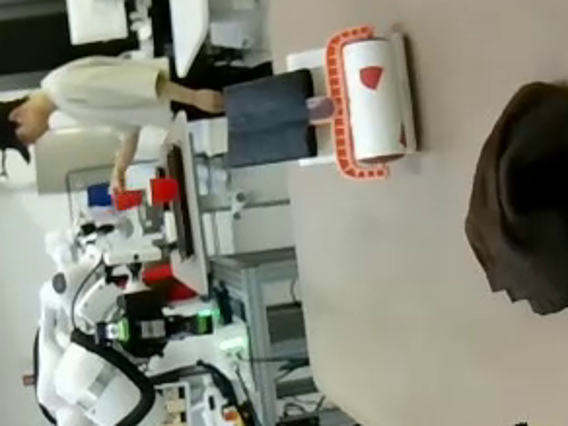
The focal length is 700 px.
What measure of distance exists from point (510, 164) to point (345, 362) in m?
0.576

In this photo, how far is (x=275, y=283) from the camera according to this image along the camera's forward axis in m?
2.444

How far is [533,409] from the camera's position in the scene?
48.0 cm

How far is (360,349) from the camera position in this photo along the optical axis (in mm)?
848

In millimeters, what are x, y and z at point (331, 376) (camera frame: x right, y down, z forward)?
(68, 231, 988)

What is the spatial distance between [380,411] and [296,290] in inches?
65.42

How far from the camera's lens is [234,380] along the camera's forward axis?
2.424 m

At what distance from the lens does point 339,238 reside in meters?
0.888

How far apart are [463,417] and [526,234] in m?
0.253

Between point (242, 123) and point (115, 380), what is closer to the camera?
point (242, 123)

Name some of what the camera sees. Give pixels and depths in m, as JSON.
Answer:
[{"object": "cloth", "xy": [545, 224], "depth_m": 0.402}]

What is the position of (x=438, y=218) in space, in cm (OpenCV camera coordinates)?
(13.4, 0.5, 60.7)

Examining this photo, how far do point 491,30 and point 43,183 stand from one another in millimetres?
5426

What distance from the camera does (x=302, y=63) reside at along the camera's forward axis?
0.679 m

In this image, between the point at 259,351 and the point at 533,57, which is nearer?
the point at 533,57

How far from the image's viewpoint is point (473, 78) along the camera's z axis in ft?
1.704

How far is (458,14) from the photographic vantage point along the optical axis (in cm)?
52.5

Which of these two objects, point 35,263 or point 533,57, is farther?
point 35,263
